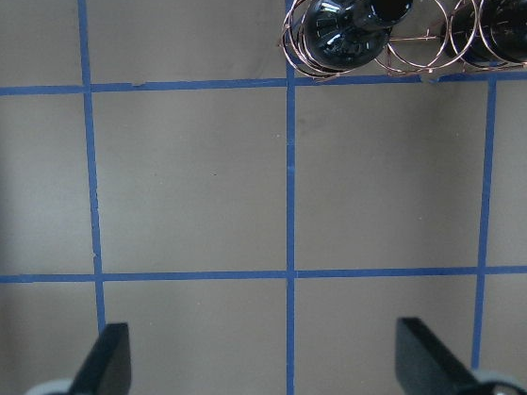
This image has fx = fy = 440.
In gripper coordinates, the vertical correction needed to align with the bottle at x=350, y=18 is 152 mm up.
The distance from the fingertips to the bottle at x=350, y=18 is 240 mm.
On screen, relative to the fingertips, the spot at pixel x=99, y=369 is lower.
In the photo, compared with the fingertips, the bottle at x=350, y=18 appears higher.
